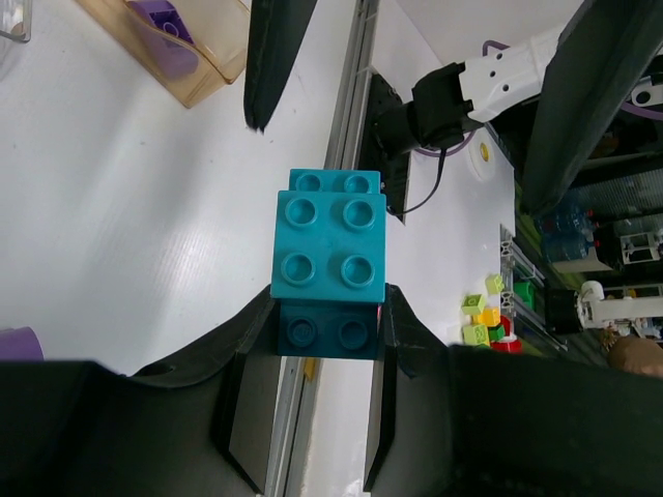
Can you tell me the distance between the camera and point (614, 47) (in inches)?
3.65

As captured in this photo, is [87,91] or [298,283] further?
[87,91]

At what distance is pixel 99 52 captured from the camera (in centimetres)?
31.3

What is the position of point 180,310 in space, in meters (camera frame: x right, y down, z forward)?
(-0.122, 0.047, 0.329)

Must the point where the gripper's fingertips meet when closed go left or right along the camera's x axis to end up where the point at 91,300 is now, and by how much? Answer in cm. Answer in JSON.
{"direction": "left", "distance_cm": 16.1}

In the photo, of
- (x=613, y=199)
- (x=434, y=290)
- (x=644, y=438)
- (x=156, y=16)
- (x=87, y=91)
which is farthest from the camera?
(x=613, y=199)

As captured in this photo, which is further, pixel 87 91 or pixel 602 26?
pixel 87 91

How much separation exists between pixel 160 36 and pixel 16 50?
9.5cm

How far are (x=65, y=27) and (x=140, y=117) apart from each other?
0.076m

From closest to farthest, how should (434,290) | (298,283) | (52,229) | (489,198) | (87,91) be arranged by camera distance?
(298,283), (52,229), (87,91), (434,290), (489,198)

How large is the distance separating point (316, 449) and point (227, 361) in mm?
377

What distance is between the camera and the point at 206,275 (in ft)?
1.154

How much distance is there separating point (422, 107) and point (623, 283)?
198.45 inches

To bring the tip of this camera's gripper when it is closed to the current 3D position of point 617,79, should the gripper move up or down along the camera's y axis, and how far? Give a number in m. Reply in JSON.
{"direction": "up", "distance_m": 0.057}

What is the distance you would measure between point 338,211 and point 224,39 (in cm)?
33.0

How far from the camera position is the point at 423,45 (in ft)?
2.467

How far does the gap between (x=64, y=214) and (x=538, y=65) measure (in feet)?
1.508

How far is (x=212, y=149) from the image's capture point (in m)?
0.377

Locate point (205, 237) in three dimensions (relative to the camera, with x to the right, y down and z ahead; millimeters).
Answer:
(-111, -13, 357)

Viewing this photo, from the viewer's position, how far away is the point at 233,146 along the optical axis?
1.297 feet

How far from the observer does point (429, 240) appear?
0.658 meters

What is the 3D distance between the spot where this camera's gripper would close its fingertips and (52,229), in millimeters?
220

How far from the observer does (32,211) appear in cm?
26.4

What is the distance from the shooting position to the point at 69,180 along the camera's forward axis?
0.283 m

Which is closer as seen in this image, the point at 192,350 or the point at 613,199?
the point at 192,350

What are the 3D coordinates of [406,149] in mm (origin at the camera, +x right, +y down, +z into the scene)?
(104, -142, 561)

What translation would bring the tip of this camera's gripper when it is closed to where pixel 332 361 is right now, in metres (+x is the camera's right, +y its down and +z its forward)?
(0.007, 0.103, 0.297)
